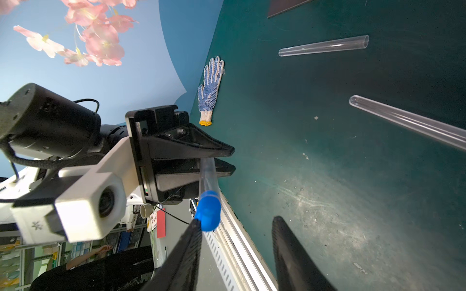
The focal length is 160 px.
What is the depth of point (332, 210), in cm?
22.8
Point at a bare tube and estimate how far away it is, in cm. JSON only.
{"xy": [356, 43], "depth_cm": 23.2}
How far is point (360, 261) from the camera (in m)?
0.197
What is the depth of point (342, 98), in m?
0.236
